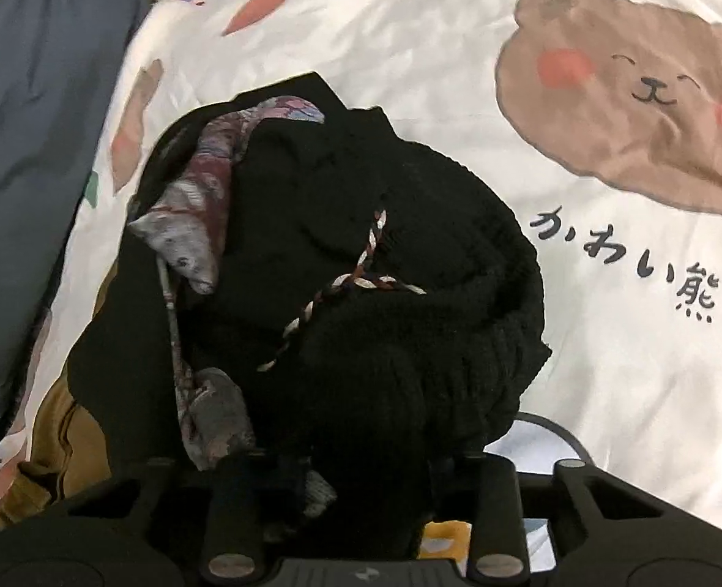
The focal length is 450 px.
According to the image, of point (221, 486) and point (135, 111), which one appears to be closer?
point (221, 486)

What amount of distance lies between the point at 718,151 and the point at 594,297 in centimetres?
12.8

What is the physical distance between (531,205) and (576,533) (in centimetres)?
22.7

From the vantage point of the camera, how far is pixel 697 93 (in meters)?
0.219

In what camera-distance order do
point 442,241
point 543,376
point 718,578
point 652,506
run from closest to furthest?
point 718,578, point 652,506, point 442,241, point 543,376

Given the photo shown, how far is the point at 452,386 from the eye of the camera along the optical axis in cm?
11.8

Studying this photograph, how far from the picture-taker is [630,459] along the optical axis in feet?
0.545

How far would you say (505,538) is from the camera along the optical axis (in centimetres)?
6.1

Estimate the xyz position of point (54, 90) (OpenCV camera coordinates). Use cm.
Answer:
(-40.2, -27.5, 45.1)

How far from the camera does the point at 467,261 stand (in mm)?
136

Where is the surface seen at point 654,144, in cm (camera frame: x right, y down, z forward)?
(18.0, -9.5, 22.6)

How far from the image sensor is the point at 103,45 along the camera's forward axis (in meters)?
0.472

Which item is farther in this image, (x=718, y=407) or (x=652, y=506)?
(x=718, y=407)

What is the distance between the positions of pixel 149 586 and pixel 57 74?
0.643 m

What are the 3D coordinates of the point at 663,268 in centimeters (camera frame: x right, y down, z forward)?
(15.5, -1.6, 19.5)

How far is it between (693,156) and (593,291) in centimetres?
11.2

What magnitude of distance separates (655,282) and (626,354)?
0.042m

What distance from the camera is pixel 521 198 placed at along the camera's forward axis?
0.265 meters

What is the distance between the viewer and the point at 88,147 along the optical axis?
1.623ft

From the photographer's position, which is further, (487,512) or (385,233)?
(385,233)

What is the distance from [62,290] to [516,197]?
0.546 metres

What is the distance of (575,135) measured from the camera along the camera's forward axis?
26.1 cm

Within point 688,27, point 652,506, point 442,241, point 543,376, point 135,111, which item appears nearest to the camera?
point 652,506
